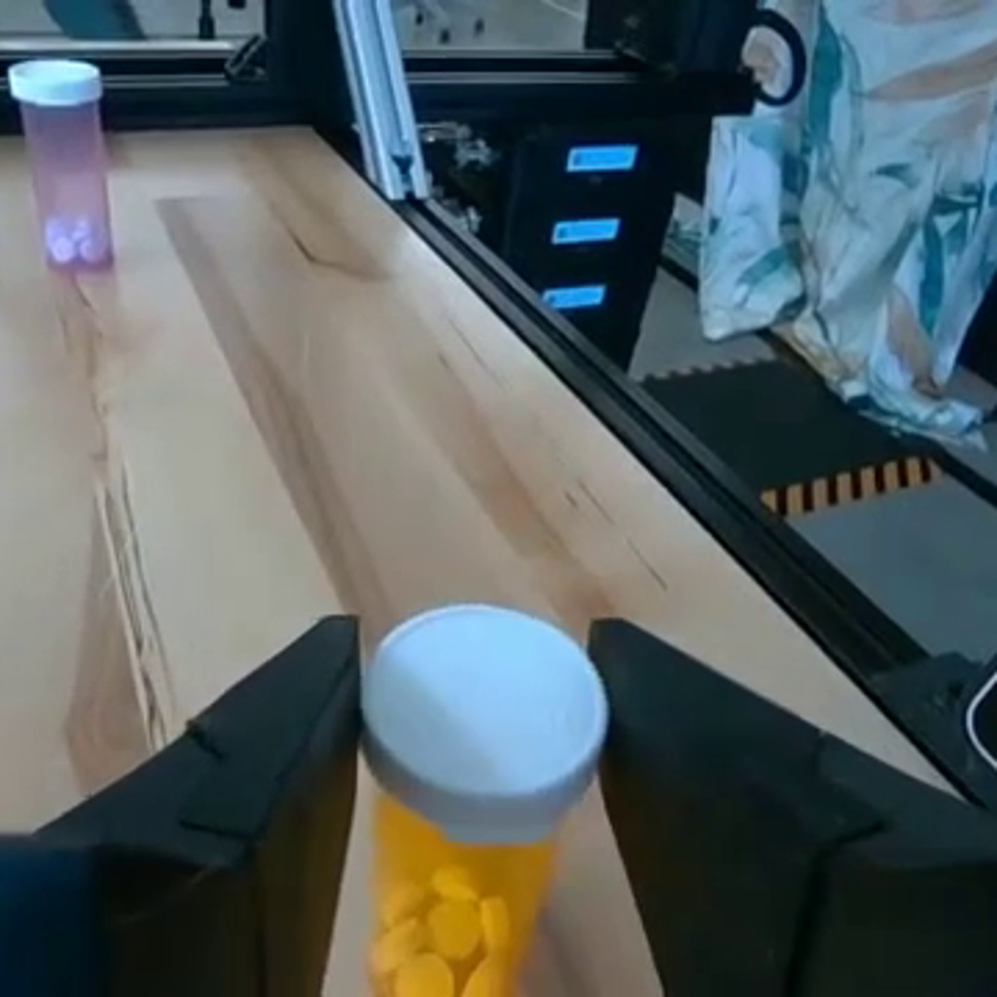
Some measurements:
Measured against the orange medicine bottle at <486, 710>, the pink bottle at <54, 84> falls to the left in the image.
Sliding the orange medicine bottle at <486, 710> over to the pink bottle at <54, 84> would move it in the image in this vertical direction: up.
The depth of the orange medicine bottle at <486, 710> relative to the pink bottle at <54, 84>, from the camera's perspective: closer.
